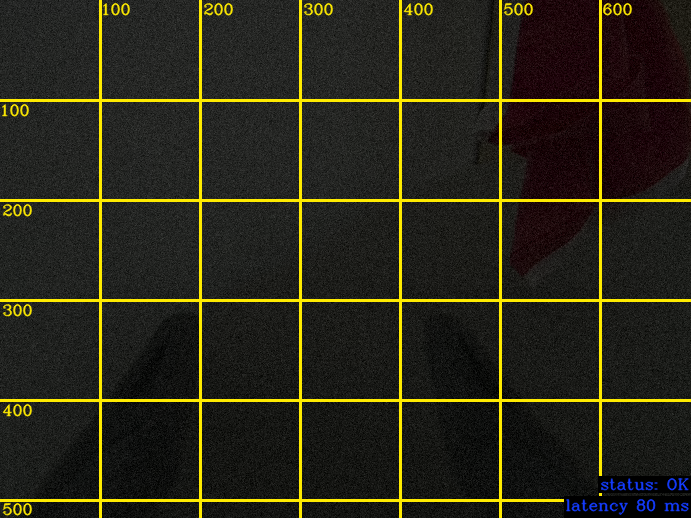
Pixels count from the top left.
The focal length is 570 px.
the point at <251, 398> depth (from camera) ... 49.3 centimeters
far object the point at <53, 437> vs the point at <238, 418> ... the point at <53, 437>
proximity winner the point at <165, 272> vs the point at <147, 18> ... the point at <147, 18>
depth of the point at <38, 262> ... 65.1 centimeters
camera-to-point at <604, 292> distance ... 57.3 centimeters
